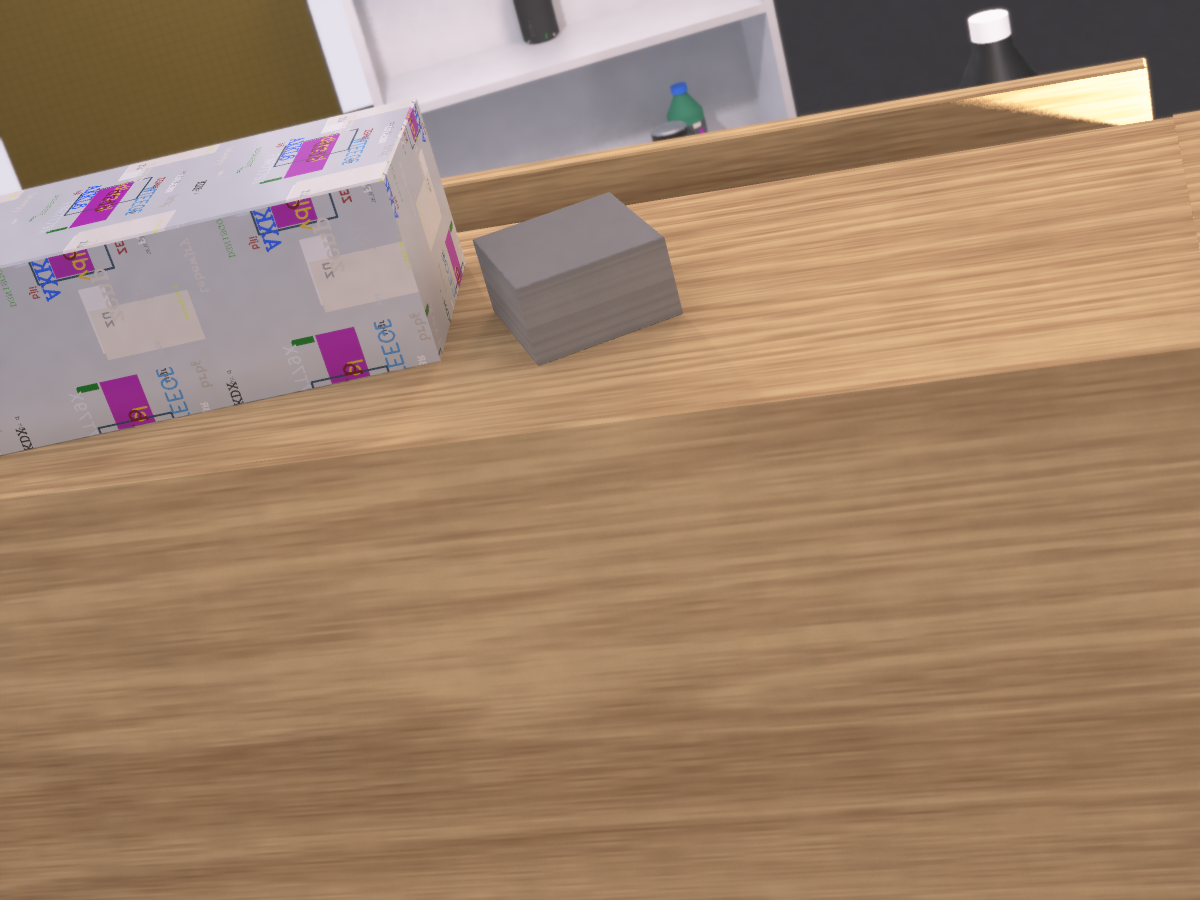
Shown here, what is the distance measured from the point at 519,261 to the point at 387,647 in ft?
0.44

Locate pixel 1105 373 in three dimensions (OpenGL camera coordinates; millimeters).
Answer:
(141, 21, -512)

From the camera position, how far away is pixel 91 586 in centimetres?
62.4

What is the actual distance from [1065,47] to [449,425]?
4270 mm

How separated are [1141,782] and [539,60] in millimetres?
2746

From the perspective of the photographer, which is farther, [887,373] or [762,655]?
[762,655]

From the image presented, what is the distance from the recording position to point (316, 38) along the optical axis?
3254 millimetres

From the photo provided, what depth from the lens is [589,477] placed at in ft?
1.85

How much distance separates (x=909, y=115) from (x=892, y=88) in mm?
3949

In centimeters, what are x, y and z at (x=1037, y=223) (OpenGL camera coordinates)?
(14.3, 7.4, -60.4)

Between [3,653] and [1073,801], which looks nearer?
[1073,801]

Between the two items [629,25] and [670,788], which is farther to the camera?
[629,25]

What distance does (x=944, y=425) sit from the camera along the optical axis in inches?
20.87

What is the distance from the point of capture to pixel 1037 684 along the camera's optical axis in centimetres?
56.8

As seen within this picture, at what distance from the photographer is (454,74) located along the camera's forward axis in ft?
10.68

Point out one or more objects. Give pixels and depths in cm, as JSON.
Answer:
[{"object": "block", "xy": [578, 277], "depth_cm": 59.3}]

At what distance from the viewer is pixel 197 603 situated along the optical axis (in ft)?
2.03

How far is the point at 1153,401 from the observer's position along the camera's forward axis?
0.51m
